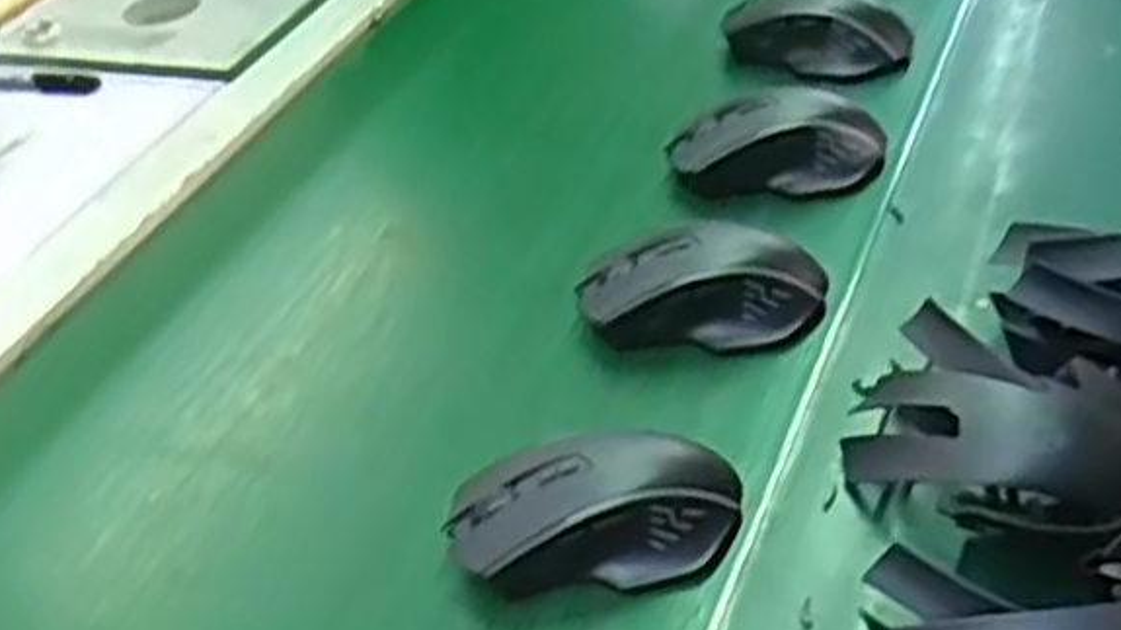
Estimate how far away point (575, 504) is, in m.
0.526
